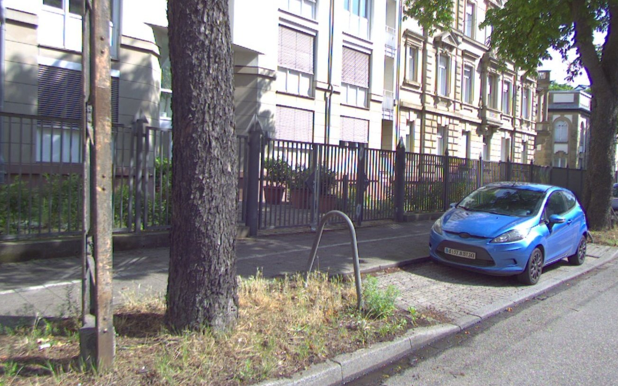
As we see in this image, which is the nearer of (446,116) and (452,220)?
(452,220)

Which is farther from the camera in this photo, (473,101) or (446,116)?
(473,101)

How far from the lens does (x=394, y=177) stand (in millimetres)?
13228

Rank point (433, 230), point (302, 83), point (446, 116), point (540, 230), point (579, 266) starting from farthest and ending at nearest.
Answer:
1. point (446, 116)
2. point (302, 83)
3. point (579, 266)
4. point (433, 230)
5. point (540, 230)

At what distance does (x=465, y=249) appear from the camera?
7326 millimetres

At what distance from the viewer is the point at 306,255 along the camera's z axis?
777 centimetres

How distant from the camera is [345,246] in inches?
342

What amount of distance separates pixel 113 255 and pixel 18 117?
677 centimetres

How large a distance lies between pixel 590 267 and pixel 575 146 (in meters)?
42.3

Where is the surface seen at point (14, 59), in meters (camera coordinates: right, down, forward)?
(-7.29, -3.19, 11.33)

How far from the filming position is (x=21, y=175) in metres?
11.5

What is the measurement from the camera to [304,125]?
18.8 metres

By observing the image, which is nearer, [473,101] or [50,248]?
[50,248]

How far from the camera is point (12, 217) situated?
982 cm

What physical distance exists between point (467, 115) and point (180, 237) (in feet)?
89.8

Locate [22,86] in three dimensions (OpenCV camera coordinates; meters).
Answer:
(-7.19, -2.57, 11.47)

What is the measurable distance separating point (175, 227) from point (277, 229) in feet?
21.7

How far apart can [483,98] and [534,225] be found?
25.0 meters

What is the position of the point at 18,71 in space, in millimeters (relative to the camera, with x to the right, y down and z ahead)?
(-7238, -2896, 11385)

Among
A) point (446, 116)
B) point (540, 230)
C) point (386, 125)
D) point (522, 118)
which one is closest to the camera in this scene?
point (540, 230)

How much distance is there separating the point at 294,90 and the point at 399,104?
7065mm

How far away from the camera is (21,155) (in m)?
11.5

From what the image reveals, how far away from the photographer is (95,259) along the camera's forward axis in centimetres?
673
